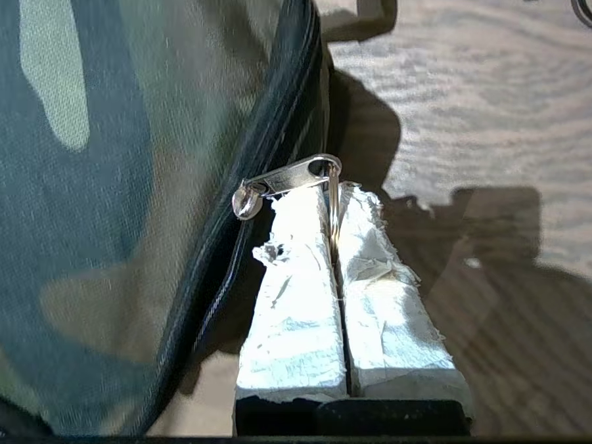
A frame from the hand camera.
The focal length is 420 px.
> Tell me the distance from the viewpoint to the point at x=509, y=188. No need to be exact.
28 centimeters
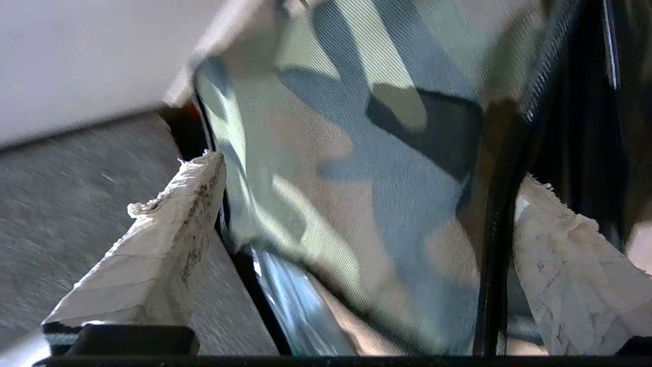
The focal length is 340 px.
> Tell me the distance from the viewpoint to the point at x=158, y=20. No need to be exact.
39 centimeters
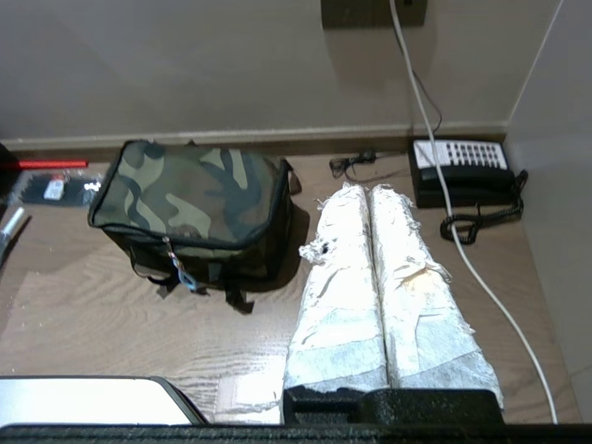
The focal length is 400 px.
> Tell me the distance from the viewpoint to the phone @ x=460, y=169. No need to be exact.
80 centimeters
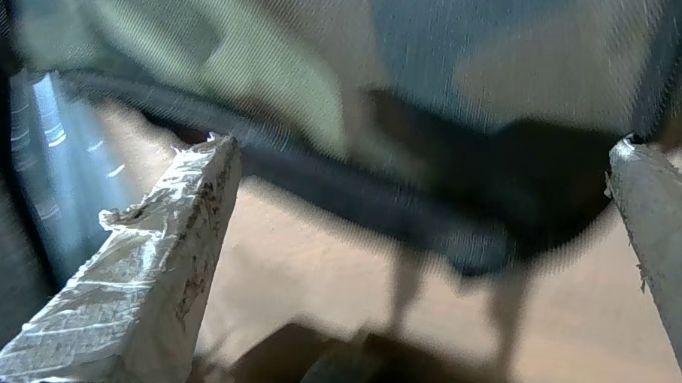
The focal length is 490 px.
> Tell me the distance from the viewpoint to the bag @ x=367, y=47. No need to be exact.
17 centimeters
